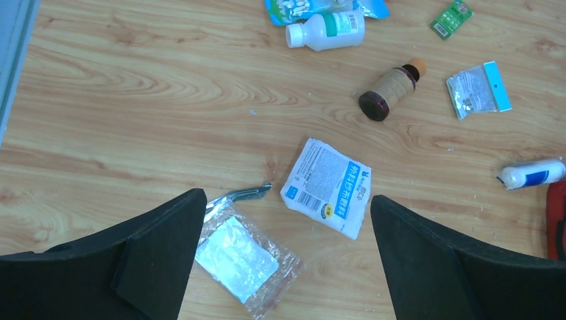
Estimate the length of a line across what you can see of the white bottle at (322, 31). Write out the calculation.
Physical size: about 10.3 cm
Edges: (286, 35), (364, 27)
Size in pixels = sqrt((364 - 286)^2 + (35 - 27)^2) = 78 px
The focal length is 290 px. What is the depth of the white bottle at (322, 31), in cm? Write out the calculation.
Distance from the camera = focal length * physical size / size in pixels = 290 * 10.3 / 78 = 38.3 cm
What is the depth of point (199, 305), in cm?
34.7
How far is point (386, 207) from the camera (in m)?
0.125
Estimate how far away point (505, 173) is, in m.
0.414
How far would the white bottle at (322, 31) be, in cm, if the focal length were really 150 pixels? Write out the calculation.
Distance from the camera = focal length * physical size / size in pixels = 150 * 10.3 / 78 = 19.8 cm
